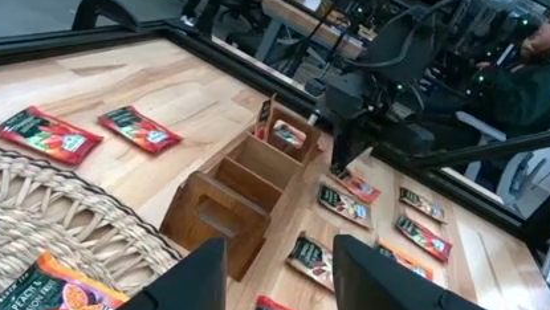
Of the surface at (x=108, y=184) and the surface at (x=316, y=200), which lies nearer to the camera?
The surface at (x=108, y=184).
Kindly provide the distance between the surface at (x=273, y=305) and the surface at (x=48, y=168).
Roughly 209 mm.
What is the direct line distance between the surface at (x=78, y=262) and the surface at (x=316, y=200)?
Roughly 305 mm.
